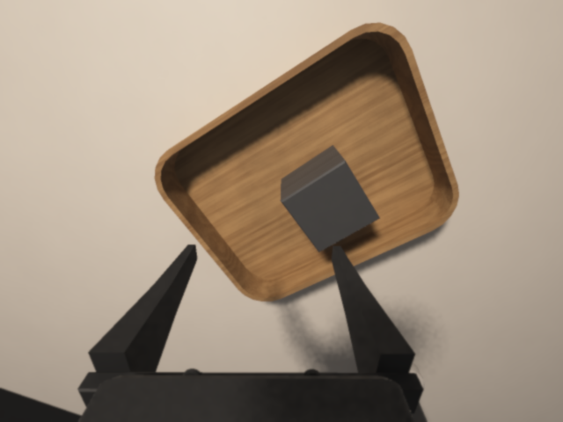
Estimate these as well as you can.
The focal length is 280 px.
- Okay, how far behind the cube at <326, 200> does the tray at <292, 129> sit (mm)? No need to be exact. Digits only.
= 34
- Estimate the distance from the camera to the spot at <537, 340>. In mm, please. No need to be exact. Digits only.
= 364
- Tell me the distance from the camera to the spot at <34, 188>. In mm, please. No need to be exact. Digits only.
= 278
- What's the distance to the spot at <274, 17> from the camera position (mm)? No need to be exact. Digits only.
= 216
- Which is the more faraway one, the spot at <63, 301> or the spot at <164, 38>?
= spot at <63, 301>
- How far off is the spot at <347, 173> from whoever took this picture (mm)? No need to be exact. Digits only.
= 206
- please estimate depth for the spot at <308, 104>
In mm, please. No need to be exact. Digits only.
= 240
